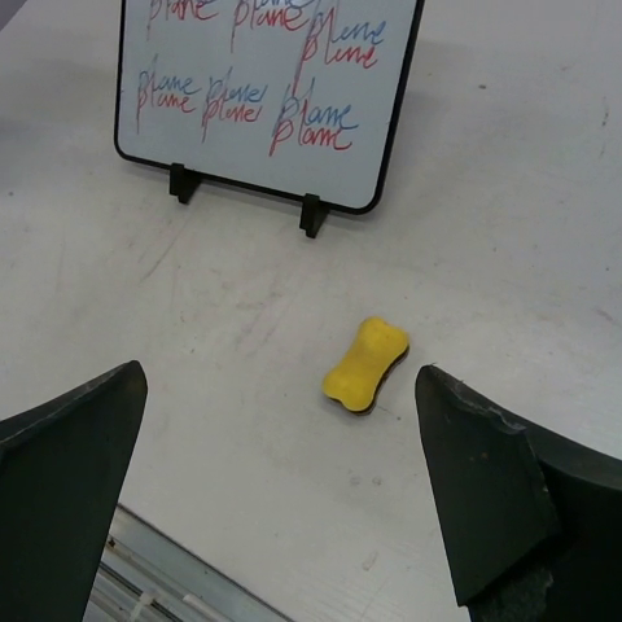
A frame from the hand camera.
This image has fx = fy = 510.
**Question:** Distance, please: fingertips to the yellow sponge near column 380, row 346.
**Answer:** Close to 241 mm.

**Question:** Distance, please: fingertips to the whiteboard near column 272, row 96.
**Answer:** Close to 358 mm.

